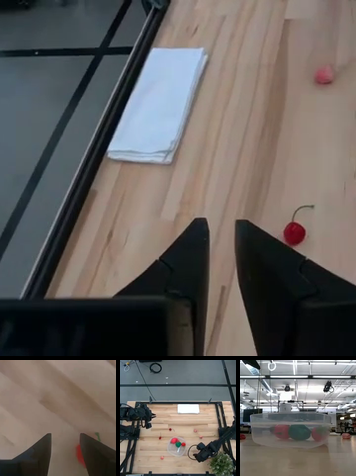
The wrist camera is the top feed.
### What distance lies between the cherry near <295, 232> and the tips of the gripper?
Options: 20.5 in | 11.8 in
11.8 in

